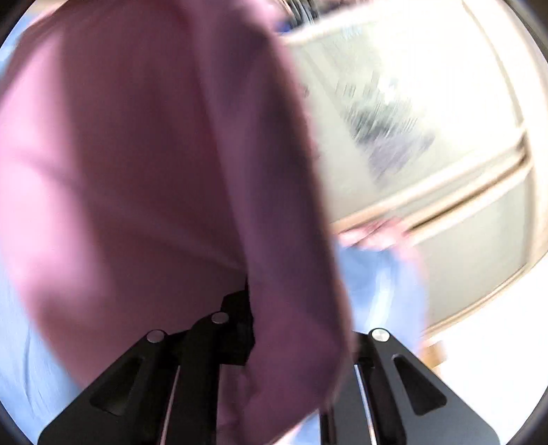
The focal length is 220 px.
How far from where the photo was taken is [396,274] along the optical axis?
0.487 metres

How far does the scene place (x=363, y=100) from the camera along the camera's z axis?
67.0 cm

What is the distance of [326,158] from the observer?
0.797m

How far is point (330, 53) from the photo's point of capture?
61.6 centimetres

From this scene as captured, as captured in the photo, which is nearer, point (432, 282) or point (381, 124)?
point (381, 124)

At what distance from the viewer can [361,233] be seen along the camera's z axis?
78.5cm

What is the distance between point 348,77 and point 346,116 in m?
0.162

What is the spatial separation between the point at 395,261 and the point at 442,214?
0.534 meters

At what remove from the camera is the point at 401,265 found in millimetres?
510

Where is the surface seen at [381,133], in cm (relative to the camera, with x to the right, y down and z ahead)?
(41.5, -34.4, 70.7)

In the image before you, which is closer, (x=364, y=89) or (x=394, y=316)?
(x=394, y=316)

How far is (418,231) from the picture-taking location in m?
0.824

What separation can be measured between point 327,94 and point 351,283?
665 mm

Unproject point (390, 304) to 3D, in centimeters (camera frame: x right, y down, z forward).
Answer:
(27.2, 19.0, 42.2)

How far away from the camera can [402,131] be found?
679 mm

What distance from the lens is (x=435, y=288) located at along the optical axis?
2.972 ft

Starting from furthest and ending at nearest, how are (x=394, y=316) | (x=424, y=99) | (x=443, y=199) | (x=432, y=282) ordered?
(x=432, y=282) > (x=443, y=199) > (x=424, y=99) > (x=394, y=316)

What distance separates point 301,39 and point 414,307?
0.991 metres

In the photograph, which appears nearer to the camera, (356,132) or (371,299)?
(371,299)

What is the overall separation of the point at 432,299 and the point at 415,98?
1.053 meters

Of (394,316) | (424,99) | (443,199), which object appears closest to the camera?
(394,316)

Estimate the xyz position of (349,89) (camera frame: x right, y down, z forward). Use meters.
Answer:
(0.290, -0.503, 0.664)

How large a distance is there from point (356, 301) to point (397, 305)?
110mm
